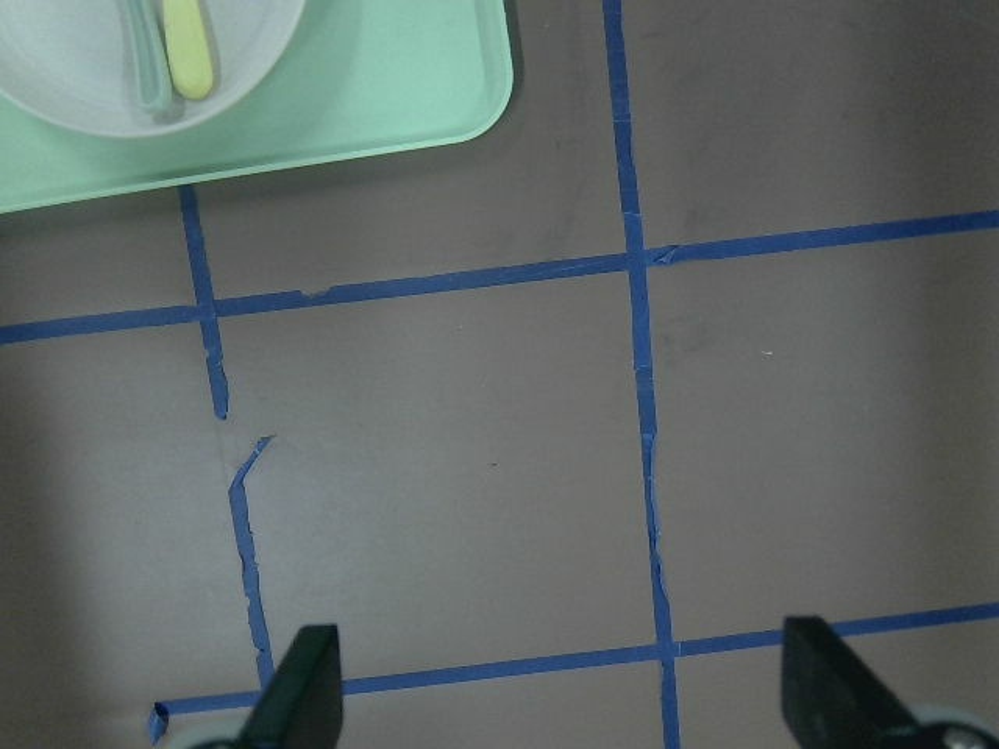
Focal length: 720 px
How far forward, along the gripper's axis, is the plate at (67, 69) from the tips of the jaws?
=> 245 millimetres
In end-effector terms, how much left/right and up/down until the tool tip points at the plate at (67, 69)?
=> left by 247 millimetres / up by 199 millimetres
